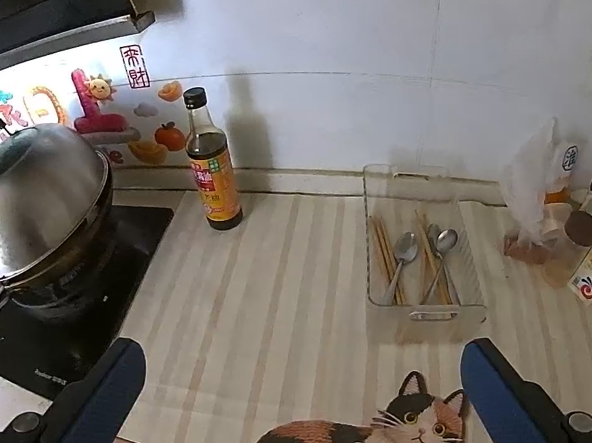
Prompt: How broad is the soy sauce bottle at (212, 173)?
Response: 5.9 cm

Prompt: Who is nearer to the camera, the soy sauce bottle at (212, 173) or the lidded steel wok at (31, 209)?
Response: The lidded steel wok

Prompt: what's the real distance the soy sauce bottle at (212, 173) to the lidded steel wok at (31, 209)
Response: 26.0 cm

